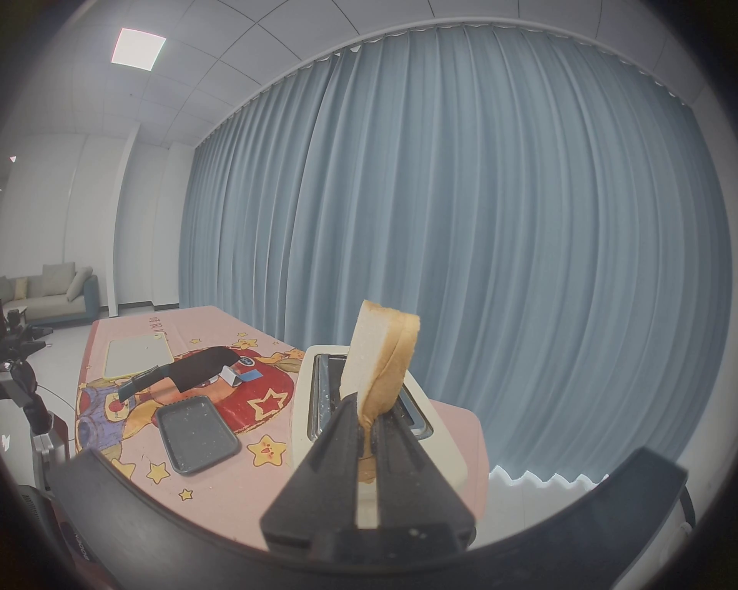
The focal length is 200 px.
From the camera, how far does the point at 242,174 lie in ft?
4.913

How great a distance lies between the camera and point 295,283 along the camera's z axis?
121.3 centimetres

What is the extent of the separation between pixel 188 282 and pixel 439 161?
3433 millimetres

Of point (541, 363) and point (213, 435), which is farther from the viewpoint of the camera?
point (541, 363)

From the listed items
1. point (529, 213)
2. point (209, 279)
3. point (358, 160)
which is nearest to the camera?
point (529, 213)

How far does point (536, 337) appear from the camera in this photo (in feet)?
2.282

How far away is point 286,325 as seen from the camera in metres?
1.253

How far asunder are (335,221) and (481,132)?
0.882m

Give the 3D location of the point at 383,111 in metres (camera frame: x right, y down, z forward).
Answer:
(0.082, -1.041, 0.884)

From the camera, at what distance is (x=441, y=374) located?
2.877 ft

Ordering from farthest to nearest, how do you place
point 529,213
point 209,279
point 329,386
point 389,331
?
point 209,279
point 529,213
point 329,386
point 389,331

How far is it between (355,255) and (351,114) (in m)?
0.921

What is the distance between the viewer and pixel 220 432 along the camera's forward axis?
0.756 feet

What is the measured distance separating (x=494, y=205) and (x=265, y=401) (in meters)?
1.036

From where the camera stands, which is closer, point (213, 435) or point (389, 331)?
point (389, 331)

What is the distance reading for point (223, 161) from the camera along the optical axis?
1.715 metres

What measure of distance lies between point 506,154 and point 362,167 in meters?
0.717

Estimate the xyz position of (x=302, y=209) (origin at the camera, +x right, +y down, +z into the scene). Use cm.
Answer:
(-41.1, -52.9, 114.0)

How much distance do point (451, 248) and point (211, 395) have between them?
3.116 feet

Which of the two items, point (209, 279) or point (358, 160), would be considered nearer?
point (358, 160)

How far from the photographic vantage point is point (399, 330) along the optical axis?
0.257ft

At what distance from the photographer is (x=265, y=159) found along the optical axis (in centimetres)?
134.9

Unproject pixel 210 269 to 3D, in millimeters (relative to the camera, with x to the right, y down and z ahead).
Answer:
(-1787, -292, 1887)
